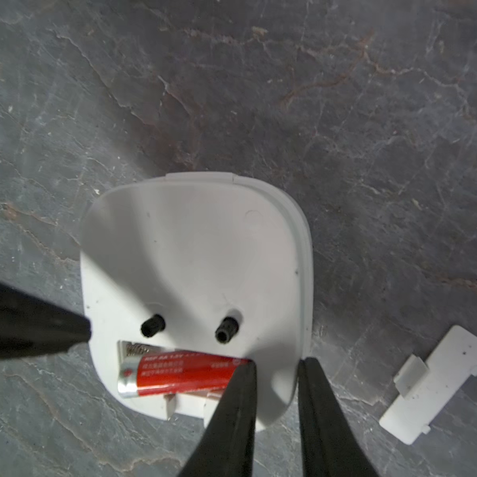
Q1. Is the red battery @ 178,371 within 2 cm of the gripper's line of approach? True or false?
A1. false

